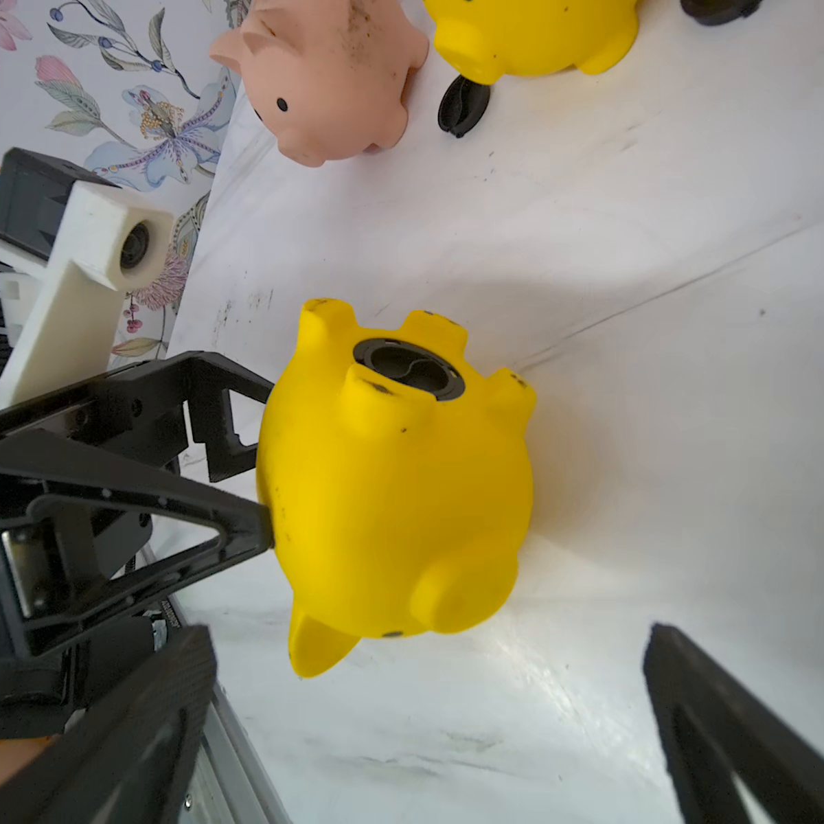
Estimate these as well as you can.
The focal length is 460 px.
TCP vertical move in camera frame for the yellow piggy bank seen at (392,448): up
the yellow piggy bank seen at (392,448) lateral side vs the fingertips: left
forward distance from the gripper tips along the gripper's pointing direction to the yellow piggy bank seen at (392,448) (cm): 4.7
